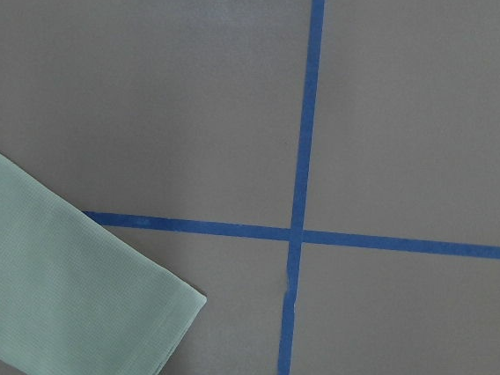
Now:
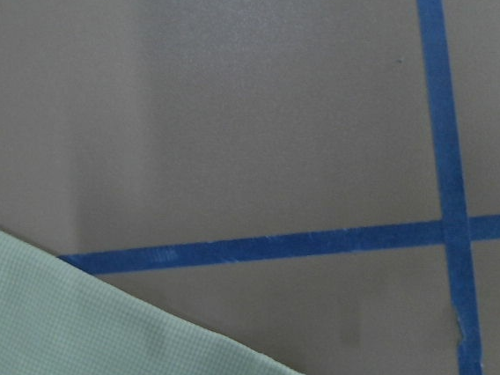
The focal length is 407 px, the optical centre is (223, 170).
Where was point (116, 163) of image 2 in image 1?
[125, 166]
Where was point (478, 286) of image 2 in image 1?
[301, 265]
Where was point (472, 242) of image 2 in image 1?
[302, 242]
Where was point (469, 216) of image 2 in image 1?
[304, 229]
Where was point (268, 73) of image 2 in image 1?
[217, 134]
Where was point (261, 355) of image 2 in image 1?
[184, 282]
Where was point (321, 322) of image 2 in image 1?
[219, 270]
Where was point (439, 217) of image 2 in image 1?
[289, 227]
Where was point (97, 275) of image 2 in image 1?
[103, 226]
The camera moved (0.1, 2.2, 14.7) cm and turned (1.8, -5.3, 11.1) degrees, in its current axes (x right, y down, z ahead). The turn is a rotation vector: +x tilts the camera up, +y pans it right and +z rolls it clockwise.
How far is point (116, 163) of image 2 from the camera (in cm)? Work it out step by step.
Match in image 1: (125, 166)
Lens distortion: small
Corrected for the turn = (125, 166) rotated by (-1.8, 5.3, -11.1) degrees = (166, 194)
Shift in x = 166 - 116 = 50 px
Pixels from centre = 166 - 223 = -57 px
Depth = (focal length * move right - pixels from centre * move ahead) / shift = (407 * 0.1 - (-57) * 14.7) / 50 = (40.7 - (-837.9)) / 50 = 878.6 / 50 = 17.6 cm
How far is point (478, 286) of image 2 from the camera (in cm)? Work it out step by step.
Match in image 1: (301, 265)
Lens distortion: small
Corrected for the turn = (301, 265) rotated by (-1.8, 5.3, -11.1) degrees = (360, 260)
Shift in x = 360 - 478 = -118 px
Pixels from centre = 360 - 223 = 137 px
Depth = (focal length * move right - pixels from centre * move ahead) / shift = (407 * 0.1 - 137 * 14.7) / (-118) = (40.7 - 2013.9) / (-118) = -1973.2 / (-118) = 16.7 cm
